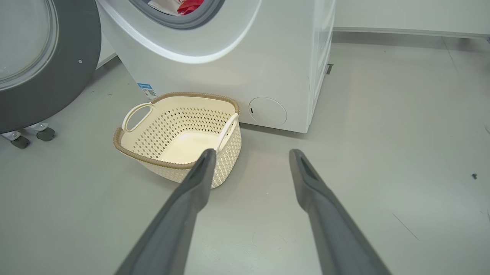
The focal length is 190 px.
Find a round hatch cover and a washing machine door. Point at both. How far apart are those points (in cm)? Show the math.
Round hatch cover: at (267, 111), depth: about 53.3 cm
Washing machine door: at (42, 76), depth: about 38.3 cm
Gap in the image plane: about 49.4 cm
Depth gap = 53.3 - 38.3 = 15.0 cm
Straight-line distance = sqrt(gap in the image plane^2 + depth gap^2) = sqrt(49.4^2 + 15.0^2) = 51.6 cm
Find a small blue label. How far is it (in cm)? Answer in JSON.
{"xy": [147, 89], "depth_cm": 66.2}
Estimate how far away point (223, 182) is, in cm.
52.2
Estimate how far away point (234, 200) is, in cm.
48.2
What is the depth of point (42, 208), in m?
0.572
